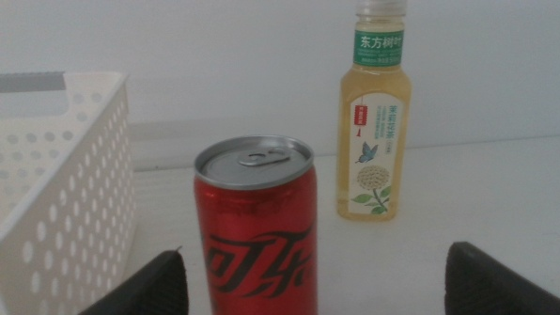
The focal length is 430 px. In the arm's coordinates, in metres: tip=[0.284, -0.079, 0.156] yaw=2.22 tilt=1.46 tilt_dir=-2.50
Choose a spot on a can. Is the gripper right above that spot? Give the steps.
Can: pixel (257, 234)
Spot straight below the gripper: below the picture
Gap right in the picture: about -0.020 m
Gap up in the picture: about 0.052 m
Picture right, in the arm's axes = (cos(yaw), sin(yaw)) = (cos(2.22), sin(2.22)) = (-0.605, 0.797)
Picture up, in the arm's axes = (-sin(yaw), cos(yaw)) = (-0.797, -0.605)
Move = gap right * picture right + gap up * picture up = -0.020 * (-0.605, 0.797) + 0.052 * (-0.797, -0.605) = (-0.029, -0.047) m
Goal = tip + move = (0.284, -0.079) + (-0.029, -0.047) = (0.255, -0.126) m
Length of the move = sqrt((-0.029)^2 + (-0.047)^2) = 0.055 m
Lined up (within 0.02 m)? 0.055 >= 0.02, so no
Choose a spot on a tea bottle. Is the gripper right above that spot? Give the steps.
Tea bottle: pixel (375, 118)
Spot straight below the gripper: below the picture
Gap right in the picture: about 0.060 m
Gap up in the picture: about 0.237 m
Picture right, in the arm's axes = (cos(yaw), sin(yaw)) = (cos(2.22), sin(2.22)) = (-0.605, 0.797)
Picture up, in the arm's axes = (-sin(yaw), cos(yaw)) = (-0.797, -0.605)
Move = gap right * picture right + gap up * picture up = 0.060 * (-0.605, 0.797) + 0.237 * (-0.797, -0.605) = (-0.225, -0.096) m
Goal = tip + move = (0.284, -0.079) + (-0.225, -0.096) = (0.059, -0.175) m
Length of the move = sqrt((-0.225)^2 + (-0.096)^2) = 0.245 m
Lined up (within 0.02 m)? 0.245 >= 0.02, so no
